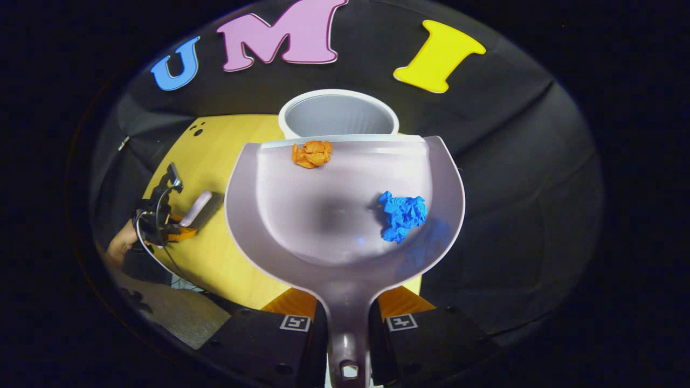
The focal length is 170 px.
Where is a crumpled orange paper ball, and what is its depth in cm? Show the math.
Position in the image: (312, 153)
Edges: (291, 154), (331, 154)
Apparent size = 331 − 291 = 40 px
True size ≈ 4.0 cm
Distance = focal length × true size ÷ apparent size = 170 × 4.0 ÷ 40 = 17.0 cm
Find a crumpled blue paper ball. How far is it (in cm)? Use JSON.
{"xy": [402, 216], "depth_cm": 15.0}
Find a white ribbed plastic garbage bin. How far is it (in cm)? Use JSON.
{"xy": [336, 111], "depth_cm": 38.0}
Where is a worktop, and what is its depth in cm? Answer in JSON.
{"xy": [216, 161], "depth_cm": 48.7}
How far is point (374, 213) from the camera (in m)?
0.162
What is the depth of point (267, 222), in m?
0.156
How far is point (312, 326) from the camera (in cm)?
6.5
